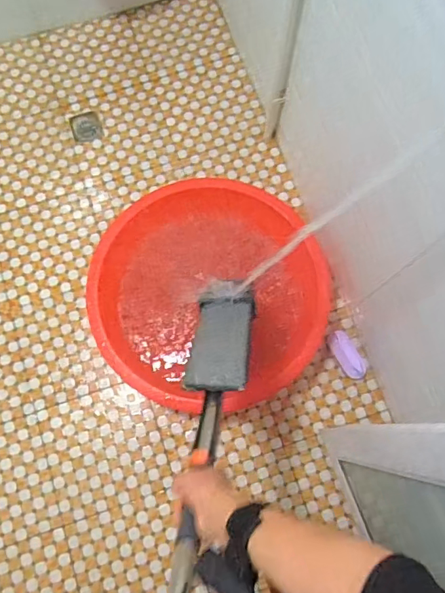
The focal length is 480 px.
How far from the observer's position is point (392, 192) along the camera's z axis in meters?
0.985

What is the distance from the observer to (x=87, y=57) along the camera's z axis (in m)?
1.630

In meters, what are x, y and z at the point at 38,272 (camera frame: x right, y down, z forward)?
(-0.544, -0.070, 1.422)

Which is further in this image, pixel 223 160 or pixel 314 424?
pixel 223 160

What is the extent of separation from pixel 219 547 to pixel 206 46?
156.9 cm

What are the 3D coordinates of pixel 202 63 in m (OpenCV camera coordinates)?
(-0.067, -0.771, 1.611)

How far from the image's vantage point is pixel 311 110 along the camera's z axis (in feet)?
4.043

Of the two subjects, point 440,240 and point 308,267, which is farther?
point 308,267

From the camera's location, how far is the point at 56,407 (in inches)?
52.02

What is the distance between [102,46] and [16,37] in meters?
0.303

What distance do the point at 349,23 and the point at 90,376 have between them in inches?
41.25

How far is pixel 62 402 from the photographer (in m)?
1.329

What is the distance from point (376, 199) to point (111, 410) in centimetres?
87.5

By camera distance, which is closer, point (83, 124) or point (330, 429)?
point (330, 429)

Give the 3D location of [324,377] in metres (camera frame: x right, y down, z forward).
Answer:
(0.286, 0.227, 1.353)

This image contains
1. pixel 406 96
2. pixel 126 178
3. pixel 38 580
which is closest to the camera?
pixel 406 96

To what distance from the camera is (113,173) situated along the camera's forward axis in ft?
4.977

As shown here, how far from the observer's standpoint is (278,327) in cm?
133.8

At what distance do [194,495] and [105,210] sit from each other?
1.093 meters

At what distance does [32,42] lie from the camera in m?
1.650

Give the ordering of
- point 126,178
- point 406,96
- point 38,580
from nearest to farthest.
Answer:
1. point 406,96
2. point 38,580
3. point 126,178

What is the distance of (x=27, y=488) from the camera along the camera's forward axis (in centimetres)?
126.3

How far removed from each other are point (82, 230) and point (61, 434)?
1.983 ft
